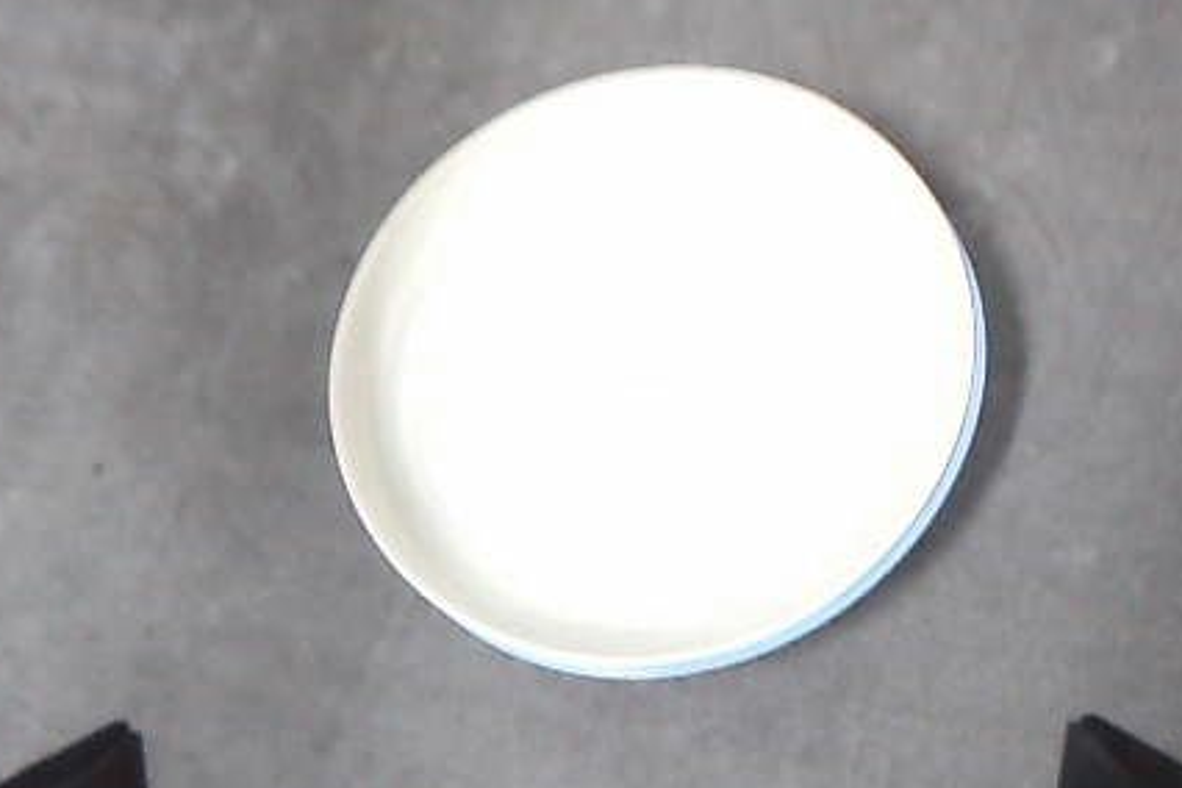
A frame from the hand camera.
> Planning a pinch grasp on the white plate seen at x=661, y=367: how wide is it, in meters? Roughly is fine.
0.20 m.
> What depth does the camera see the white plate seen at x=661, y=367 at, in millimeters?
416 mm.
